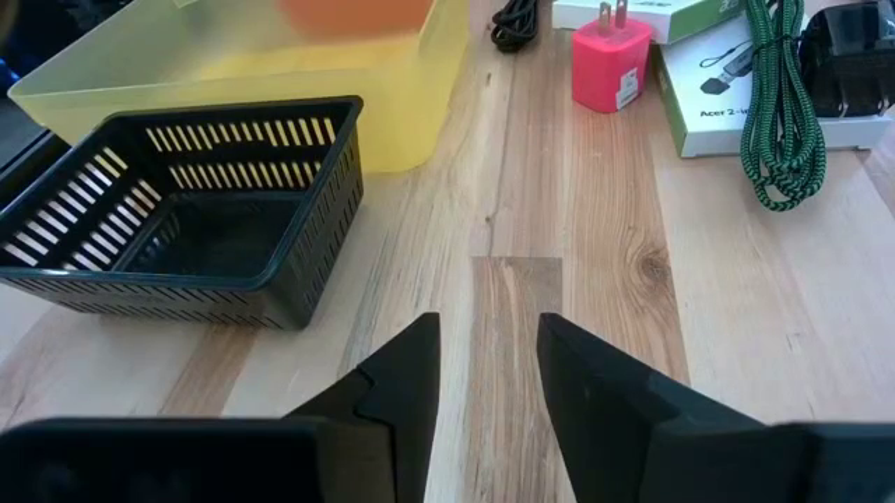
After flipping this image so top swaps with bottom, is the translucent yellow plastic bin near (213, 50) on the left or right?
Left
Would someone who claims the translucent yellow plastic bin near (213, 50) lies right of the image centre be mistaken?
Yes
